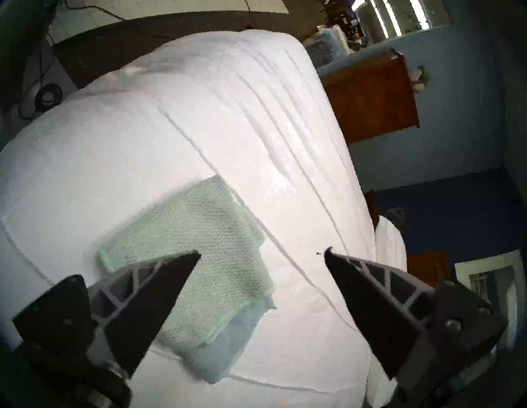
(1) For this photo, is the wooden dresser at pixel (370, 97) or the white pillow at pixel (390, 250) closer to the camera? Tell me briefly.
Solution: Going with the white pillow.
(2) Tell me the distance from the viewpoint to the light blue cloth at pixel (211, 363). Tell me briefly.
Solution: It's 190 millimeters away.
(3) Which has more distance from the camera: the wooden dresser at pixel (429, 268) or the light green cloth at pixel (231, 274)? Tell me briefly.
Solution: The wooden dresser is farther.
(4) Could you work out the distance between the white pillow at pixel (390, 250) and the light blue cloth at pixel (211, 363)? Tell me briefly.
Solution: 1461 millimeters or so.
